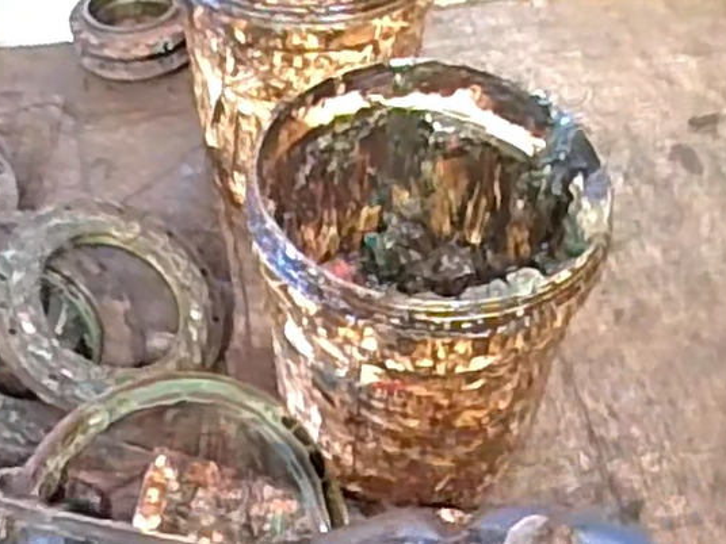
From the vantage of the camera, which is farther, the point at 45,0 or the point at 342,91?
the point at 45,0

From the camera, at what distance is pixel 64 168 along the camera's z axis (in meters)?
1.185

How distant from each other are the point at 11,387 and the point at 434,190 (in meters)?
0.465

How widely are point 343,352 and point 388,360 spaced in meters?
0.038

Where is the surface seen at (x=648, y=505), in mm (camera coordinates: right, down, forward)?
(272, 223, 879)

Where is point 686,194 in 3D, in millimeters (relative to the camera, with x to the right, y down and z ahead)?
(407, -98, 1162)

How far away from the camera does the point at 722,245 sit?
110.4 centimetres

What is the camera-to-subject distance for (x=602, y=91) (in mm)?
1292

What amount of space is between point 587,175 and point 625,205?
15.95 inches

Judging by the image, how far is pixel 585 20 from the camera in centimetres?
138.9

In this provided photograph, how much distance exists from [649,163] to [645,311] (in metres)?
0.251

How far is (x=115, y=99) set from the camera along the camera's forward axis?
1.297m

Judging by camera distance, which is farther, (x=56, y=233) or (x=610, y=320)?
(x=610, y=320)

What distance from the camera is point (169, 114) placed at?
1.269 m

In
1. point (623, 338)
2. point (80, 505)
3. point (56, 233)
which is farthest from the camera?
point (623, 338)

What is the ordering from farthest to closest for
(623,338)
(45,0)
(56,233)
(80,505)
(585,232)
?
(45,0) → (623,338) → (56,233) → (585,232) → (80,505)

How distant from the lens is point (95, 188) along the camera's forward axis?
1.163 metres

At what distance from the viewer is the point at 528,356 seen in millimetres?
747

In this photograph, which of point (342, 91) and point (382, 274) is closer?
point (342, 91)

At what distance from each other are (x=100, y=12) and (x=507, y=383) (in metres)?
0.910

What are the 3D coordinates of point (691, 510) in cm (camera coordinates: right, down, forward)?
(31.1, 22.7, 87.5)

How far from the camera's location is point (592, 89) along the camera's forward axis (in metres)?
1.296

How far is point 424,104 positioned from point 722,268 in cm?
45.0
